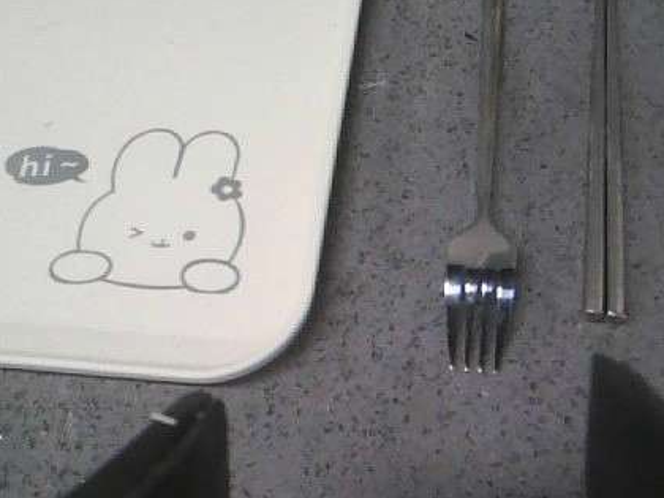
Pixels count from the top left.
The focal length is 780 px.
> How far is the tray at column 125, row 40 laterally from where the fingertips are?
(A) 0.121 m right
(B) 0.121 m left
(B)
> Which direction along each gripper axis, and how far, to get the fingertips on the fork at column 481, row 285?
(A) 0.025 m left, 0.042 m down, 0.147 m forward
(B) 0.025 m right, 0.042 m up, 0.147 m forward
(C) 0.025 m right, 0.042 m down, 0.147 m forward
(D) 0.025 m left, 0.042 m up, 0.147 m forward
(C)
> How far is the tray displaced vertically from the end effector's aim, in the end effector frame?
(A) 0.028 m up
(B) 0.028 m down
(A)
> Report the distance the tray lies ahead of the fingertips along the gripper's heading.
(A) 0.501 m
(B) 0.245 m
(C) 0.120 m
(B)
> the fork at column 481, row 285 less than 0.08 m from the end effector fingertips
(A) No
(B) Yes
(A)
